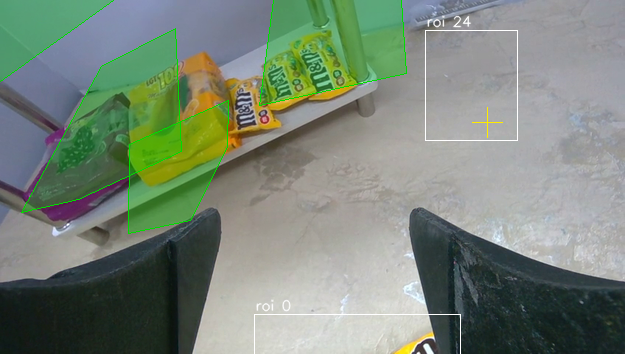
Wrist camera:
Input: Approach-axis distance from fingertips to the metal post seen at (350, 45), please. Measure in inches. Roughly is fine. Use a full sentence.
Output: The remaining forward travel before the fingers are even with the metal post seen at (350, 45) is 11 inches.
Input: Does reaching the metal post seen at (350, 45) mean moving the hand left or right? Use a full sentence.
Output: Relative to my fingers, the metal post seen at (350, 45) is on my right.
